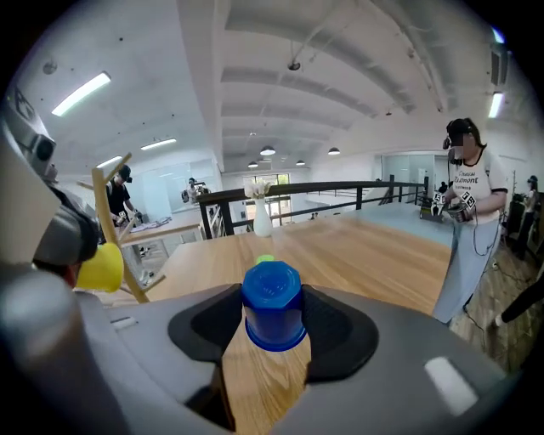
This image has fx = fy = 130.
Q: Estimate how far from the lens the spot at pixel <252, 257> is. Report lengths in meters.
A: 0.50 metres
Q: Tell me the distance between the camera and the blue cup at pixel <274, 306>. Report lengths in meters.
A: 0.08 metres
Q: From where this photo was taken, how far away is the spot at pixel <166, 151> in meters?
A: 3.75 metres
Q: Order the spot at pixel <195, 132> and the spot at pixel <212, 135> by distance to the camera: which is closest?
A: the spot at pixel <212, 135>
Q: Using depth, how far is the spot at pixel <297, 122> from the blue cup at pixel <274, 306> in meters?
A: 6.10 metres
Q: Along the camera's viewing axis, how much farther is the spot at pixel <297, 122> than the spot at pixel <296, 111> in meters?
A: 0.66 metres
